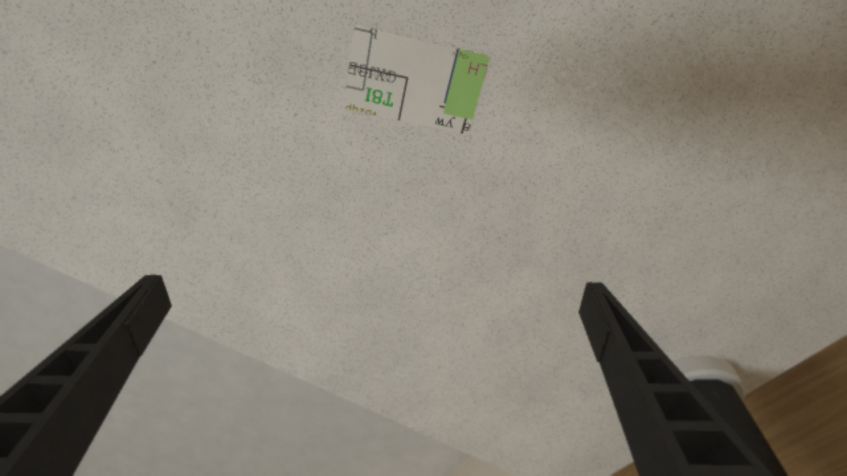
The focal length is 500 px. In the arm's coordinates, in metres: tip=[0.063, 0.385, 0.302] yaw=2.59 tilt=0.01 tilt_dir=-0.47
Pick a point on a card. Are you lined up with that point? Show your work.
Card: at (413, 79)
Spot straight below the gripper: (406, 61)
Error right in the image ≈ 0.005 m
Error up in the image ≈ -0.011 m
Image right, in the arm's axes = (cos(yaw), sin(yaw)) = (cos(2.59), sin(2.59)) = (-0.852, 0.524)
Image up, in the arm's axes = (-sin(yaw), cos(yaw)) = (-0.524, -0.852)
Move = error right × image right + error up × image up = 0.005 × (-0.852, 0.524) + (-0.011) × (-0.524, -0.852) = (0.002, 0.012) m
Target = tip + move = (0.063, 0.385) + (0.002, 0.012) = (0.065, 0.397) m
Length of the move = √(0.002² + 0.012²) = 0.012 m
Lined up (within 0.02 m)? 0.012 < 0.02, so yes
